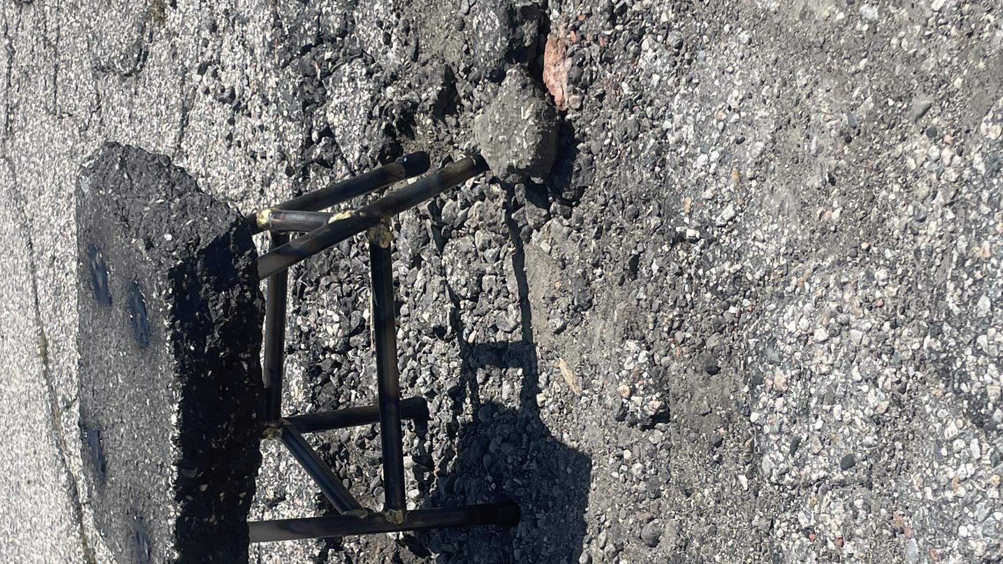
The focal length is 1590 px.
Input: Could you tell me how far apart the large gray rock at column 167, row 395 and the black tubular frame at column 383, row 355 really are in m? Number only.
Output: 0.26
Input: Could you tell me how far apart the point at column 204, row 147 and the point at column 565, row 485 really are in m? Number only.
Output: 0.74
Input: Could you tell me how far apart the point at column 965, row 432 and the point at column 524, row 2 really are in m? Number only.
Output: 0.66
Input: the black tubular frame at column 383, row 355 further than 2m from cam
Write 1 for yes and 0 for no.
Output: 0
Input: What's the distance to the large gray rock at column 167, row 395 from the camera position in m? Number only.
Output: 1.44
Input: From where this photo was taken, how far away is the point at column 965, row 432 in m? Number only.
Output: 1.35
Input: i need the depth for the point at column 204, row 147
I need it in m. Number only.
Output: 2.12
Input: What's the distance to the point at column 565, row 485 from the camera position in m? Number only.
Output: 1.69
